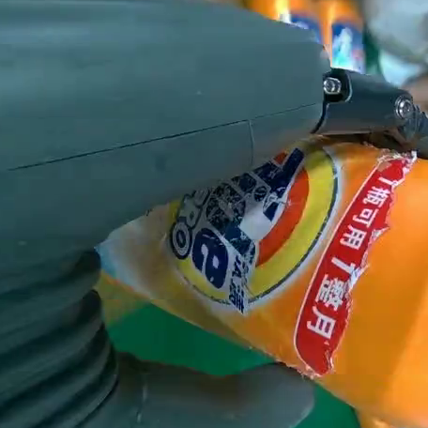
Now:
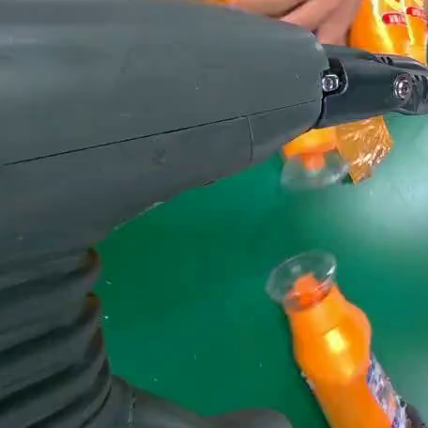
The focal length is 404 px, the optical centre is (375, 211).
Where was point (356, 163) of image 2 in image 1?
hidden
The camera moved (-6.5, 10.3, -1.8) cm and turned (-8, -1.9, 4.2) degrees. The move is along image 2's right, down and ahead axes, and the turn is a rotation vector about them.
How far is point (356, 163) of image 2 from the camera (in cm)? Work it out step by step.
In image 1: hidden, so can't triangulate
Estimated depth ≈ 47.0 cm
